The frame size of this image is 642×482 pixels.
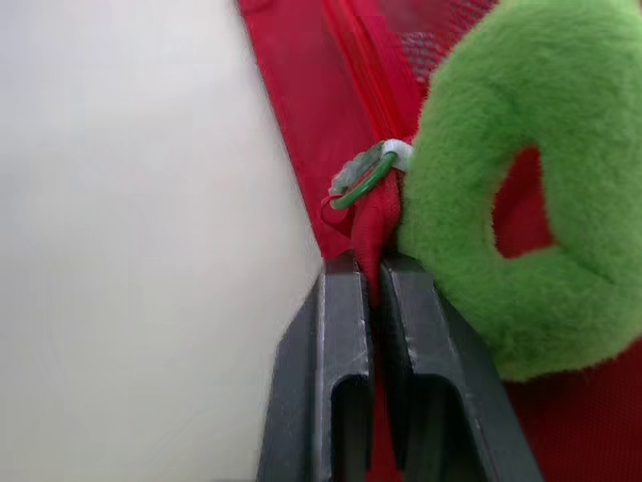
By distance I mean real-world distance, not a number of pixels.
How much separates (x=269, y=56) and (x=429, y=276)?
120 mm

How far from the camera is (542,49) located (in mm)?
66

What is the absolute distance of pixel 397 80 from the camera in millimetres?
122

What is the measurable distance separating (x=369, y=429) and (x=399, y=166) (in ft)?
0.184

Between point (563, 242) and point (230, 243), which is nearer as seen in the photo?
point (563, 242)

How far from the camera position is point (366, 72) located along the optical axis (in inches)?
4.98

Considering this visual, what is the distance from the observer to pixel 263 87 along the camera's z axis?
15.3 centimetres

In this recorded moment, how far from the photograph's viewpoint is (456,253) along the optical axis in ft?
0.261

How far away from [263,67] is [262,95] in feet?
0.042

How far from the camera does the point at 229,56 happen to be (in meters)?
0.161

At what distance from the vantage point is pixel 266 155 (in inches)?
5.64

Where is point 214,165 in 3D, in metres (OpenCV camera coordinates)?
(-0.040, -0.028, 0.143)

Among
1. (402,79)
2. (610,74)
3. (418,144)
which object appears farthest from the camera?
(402,79)

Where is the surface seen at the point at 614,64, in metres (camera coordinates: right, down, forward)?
(0.046, -0.028, 0.061)

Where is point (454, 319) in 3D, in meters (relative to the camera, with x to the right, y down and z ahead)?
(0.023, 0.014, 0.067)

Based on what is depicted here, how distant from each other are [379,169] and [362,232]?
1.5cm

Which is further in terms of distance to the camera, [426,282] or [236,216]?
[236,216]

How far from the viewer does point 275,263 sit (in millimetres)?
129

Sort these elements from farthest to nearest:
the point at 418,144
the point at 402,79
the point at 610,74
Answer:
the point at 402,79
the point at 418,144
the point at 610,74

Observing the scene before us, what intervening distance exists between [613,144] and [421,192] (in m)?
0.033

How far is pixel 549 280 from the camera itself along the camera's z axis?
0.229 ft

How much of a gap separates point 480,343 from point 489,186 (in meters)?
0.033
